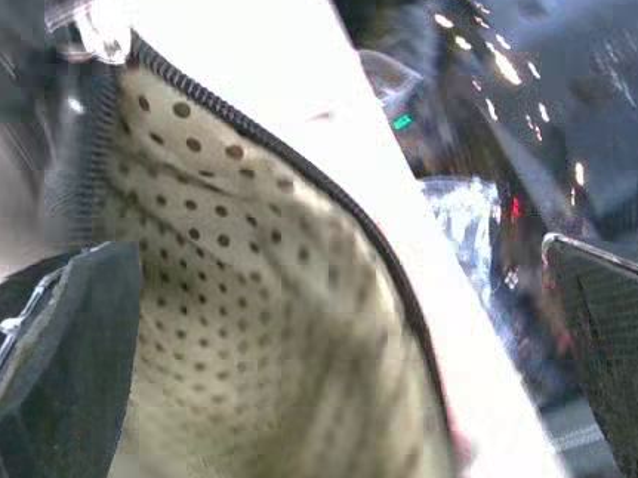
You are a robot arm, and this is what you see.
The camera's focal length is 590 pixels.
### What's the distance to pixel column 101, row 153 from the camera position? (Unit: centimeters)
11.5 centimeters

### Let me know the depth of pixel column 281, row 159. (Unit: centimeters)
11.6 centimeters

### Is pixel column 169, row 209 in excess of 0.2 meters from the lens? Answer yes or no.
no

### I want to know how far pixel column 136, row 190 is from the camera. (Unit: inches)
4.9 inches

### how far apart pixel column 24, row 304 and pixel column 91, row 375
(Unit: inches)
0.5 inches

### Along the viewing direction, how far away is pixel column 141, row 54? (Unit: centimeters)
10.4 centimeters

